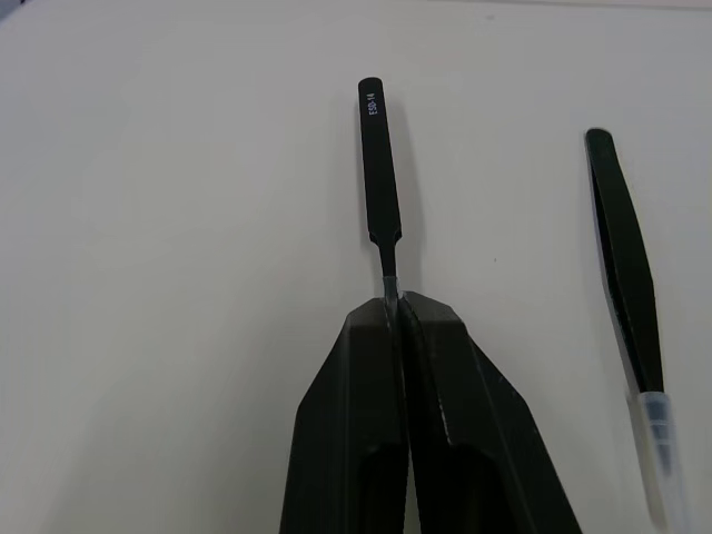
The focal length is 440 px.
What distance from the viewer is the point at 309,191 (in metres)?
0.136

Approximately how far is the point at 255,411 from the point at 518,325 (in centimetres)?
6.4

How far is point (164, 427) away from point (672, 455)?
0.104 m

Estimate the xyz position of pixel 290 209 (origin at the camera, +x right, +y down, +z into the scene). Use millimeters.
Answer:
(-19, -17, 132)

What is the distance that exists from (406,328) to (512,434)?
3.1cm

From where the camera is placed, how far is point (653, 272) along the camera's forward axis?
113mm

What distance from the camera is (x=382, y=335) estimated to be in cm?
7.2

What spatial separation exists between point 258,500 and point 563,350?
2.87 inches

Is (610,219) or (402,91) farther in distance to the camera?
(402,91)

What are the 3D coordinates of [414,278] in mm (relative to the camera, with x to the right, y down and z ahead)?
(15, 3, 114)

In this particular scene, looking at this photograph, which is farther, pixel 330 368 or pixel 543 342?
pixel 543 342

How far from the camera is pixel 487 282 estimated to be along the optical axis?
112 millimetres

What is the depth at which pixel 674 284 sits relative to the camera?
0.110 metres

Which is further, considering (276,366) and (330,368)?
(276,366)

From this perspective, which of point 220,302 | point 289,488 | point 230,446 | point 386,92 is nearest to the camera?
point 289,488

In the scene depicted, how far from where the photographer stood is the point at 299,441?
6.1cm

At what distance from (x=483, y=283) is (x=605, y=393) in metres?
0.037

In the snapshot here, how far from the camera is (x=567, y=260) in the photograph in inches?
4.58

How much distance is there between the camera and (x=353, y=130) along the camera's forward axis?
15.5 centimetres

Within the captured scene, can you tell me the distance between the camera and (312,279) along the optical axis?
115mm

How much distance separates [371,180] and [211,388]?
69 mm

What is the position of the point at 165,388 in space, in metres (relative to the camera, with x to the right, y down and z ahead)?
(-0.043, 0.028, 0.098)

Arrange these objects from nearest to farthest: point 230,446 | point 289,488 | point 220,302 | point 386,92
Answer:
point 289,488, point 230,446, point 220,302, point 386,92
